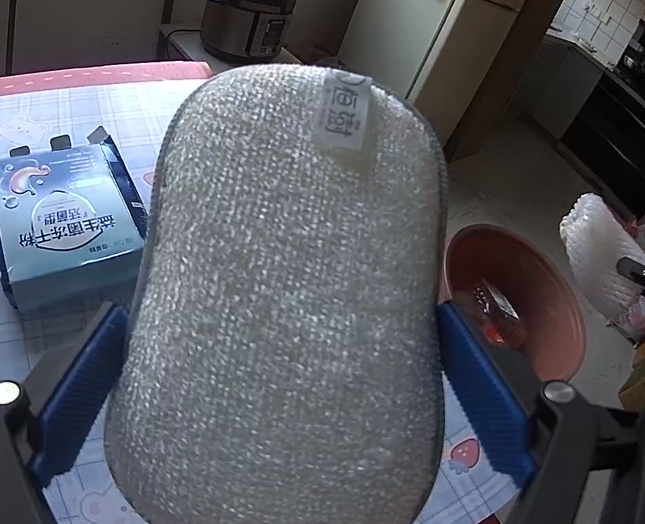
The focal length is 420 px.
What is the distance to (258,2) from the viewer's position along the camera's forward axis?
1003mm

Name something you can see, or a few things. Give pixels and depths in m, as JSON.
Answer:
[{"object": "blue box", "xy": [64, 229], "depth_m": 0.280}]

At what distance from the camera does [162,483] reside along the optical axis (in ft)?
0.265

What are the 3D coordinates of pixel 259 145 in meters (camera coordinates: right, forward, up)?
(-0.016, 0.105, 0.030)

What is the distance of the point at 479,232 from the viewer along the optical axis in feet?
1.891

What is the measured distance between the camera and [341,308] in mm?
98

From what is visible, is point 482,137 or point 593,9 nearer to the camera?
point 482,137

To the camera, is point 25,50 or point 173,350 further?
point 25,50

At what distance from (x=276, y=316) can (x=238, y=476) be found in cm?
3.8

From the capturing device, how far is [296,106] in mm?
109

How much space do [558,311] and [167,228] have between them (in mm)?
626

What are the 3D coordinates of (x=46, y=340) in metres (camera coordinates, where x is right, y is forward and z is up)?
(-0.201, 0.260, -0.067)

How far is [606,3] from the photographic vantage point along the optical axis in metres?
2.411

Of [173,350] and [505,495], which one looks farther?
[505,495]

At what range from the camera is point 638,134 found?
2.312m

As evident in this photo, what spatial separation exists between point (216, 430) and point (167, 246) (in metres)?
0.045

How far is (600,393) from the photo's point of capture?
1.462 meters

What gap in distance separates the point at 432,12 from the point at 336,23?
23.38 inches
